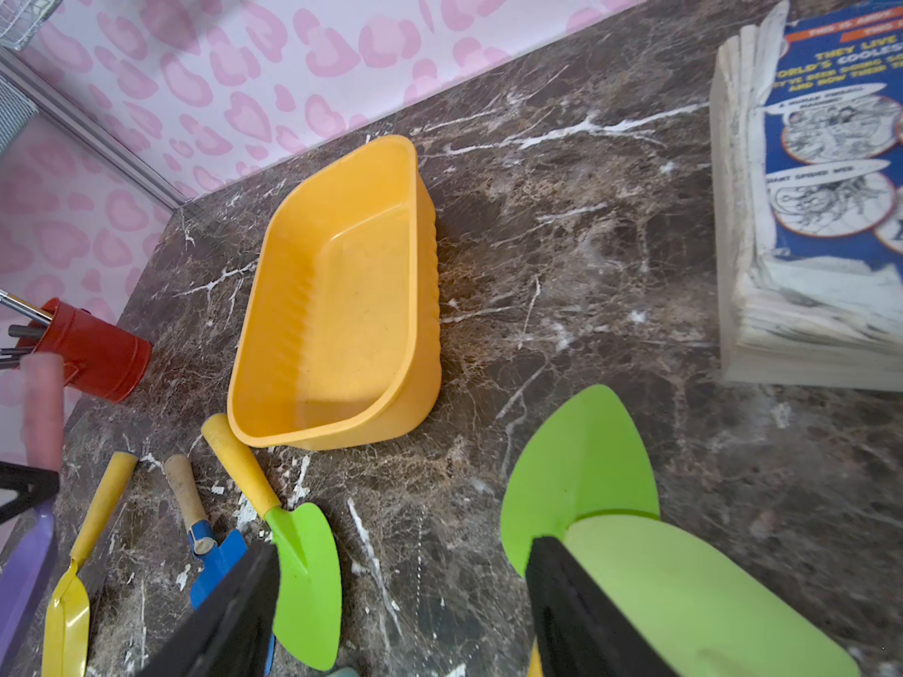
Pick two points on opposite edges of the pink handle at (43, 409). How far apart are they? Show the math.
Real size ≈ 8.0 cm
Edge pixels: (41, 353), (46, 468)
Size in the image = √((46 - 41)² + (468 - 353)²) = 115 px
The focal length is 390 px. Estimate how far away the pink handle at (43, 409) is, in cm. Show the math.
Depth = focal length · real size / size in the image = 390 · 8.0 / 115 = 27.1 cm
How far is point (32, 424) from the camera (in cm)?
26.4
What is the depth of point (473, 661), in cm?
20.2
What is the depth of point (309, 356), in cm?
34.9
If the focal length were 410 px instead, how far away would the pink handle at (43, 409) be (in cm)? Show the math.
Depth = focal length · real size / size in the image = 410 · 8.0 / 115 = 28.5 cm
